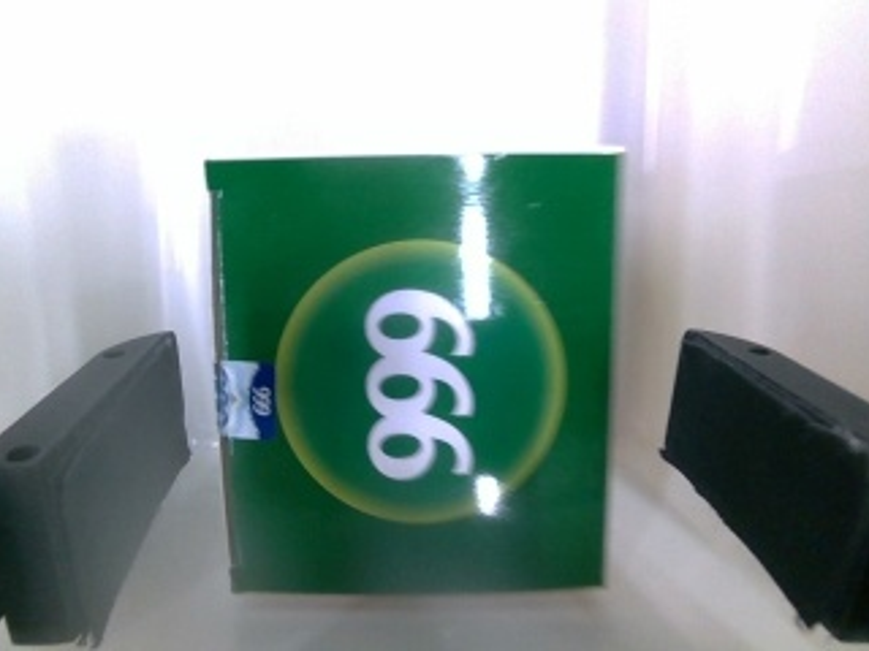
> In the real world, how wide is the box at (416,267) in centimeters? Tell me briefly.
Best guess: 6.9 cm.
